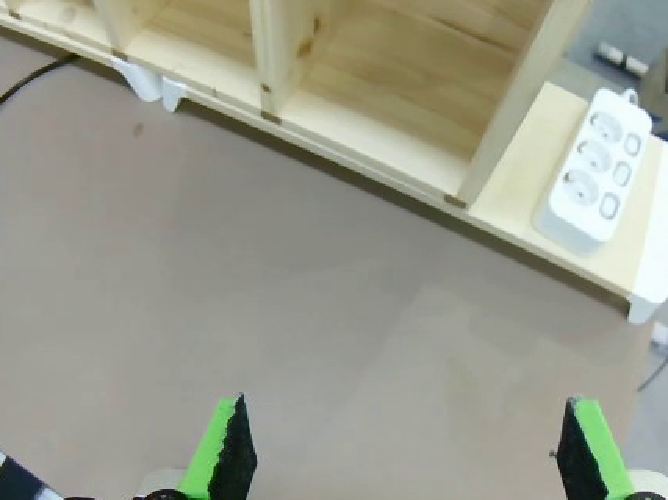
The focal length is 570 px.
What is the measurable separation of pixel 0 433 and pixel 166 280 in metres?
0.230

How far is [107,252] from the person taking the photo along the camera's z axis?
21.14 inches

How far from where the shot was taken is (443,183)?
50.1 centimetres

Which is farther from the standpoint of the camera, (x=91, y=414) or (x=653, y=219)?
(x=653, y=219)

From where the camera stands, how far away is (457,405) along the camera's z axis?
49.5 centimetres

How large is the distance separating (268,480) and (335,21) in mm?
439

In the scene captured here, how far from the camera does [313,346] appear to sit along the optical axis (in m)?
0.511

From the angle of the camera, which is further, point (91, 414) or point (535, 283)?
point (535, 283)

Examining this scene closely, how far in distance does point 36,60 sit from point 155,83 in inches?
7.84

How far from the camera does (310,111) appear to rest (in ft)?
1.707

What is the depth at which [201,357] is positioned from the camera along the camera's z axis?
19.81 inches

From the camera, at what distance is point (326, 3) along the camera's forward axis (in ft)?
1.590

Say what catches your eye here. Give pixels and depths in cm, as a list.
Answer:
- white power strip [593, 169]: 48.8 cm

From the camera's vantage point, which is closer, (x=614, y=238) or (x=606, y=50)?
(x=614, y=238)

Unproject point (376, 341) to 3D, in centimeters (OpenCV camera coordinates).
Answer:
(3.8, 8.4, 51.6)

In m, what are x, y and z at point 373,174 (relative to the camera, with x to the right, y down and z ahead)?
(0.036, -0.071, 0.524)

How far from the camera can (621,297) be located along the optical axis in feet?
1.773

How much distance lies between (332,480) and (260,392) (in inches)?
3.96
